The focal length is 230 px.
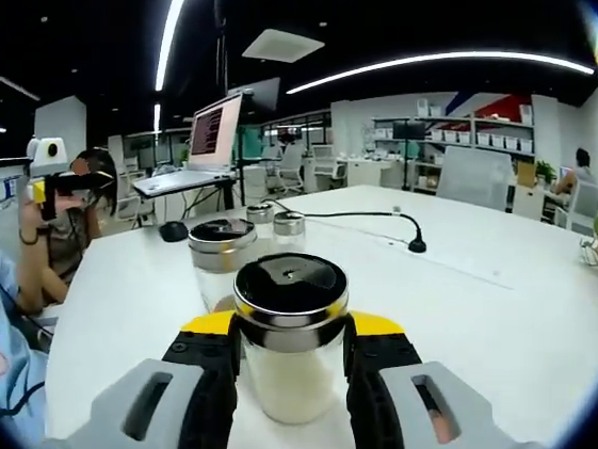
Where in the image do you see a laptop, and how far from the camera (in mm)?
[206,144], 684 mm

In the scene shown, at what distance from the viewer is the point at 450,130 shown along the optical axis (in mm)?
3708

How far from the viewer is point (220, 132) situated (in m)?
0.625

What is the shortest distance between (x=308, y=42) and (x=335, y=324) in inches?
133.27

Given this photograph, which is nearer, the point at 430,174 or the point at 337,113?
the point at 430,174

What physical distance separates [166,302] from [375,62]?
13.785 feet

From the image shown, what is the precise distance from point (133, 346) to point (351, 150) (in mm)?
5920

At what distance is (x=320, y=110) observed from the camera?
556.0 cm

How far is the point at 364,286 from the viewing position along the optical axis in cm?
29.5

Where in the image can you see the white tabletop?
[510, 309]

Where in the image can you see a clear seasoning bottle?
(290,336)

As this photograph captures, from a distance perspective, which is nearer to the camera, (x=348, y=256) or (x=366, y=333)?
(x=366, y=333)

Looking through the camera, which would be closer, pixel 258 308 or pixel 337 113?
pixel 258 308

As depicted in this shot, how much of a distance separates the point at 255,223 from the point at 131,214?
103.42 inches

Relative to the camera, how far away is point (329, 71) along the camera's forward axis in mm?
3671

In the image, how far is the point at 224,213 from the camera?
0.666 m

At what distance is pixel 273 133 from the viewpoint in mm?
5123

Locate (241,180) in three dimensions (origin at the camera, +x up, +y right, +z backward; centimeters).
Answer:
(37.2, -49.2, -185.3)

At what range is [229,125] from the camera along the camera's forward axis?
591 millimetres

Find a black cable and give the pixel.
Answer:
(360, 213)

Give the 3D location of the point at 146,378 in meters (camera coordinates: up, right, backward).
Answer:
(-0.049, -0.046, -0.045)
